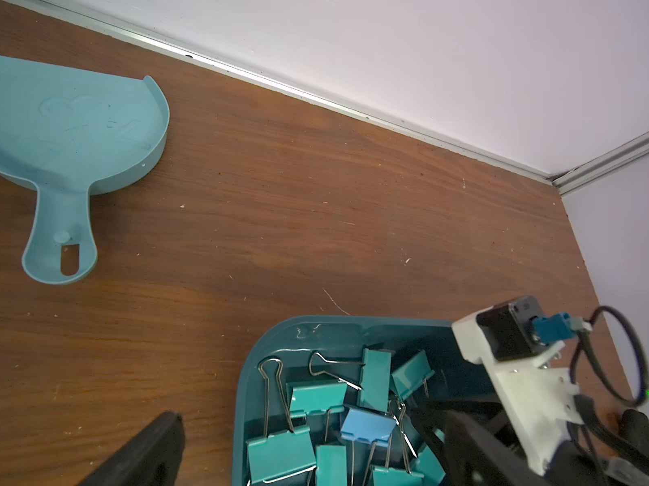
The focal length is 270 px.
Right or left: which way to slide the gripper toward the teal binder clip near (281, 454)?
left

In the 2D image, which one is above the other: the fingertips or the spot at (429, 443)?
the fingertips

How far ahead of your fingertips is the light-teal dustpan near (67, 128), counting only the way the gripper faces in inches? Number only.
7.6

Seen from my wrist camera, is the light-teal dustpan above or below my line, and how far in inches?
3.0 up

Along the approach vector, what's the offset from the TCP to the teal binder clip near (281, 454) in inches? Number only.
2.5

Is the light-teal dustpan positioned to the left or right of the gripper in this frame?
left

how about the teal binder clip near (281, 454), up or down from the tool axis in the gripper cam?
down

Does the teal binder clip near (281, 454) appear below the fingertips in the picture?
yes

